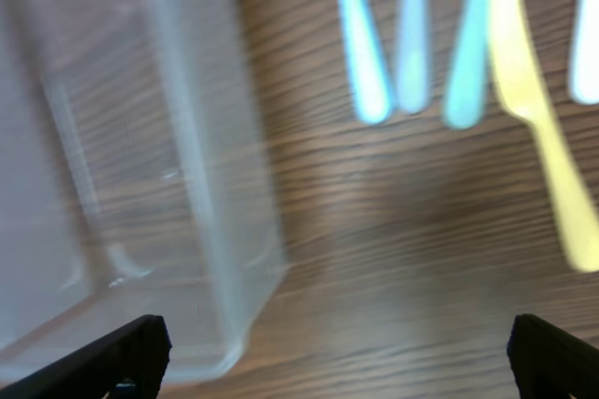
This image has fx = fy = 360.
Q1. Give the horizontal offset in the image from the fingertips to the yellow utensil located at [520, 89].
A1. 105 millimetres right

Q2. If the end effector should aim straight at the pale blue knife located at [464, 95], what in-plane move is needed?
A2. 75 millimetres right and 39 millimetres up

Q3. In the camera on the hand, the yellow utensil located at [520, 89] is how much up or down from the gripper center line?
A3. 43 millimetres up

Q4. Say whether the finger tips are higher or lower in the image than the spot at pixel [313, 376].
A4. higher

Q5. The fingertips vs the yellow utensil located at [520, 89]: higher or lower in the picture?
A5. lower

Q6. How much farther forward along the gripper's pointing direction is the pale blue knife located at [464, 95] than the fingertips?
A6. 143 millimetres

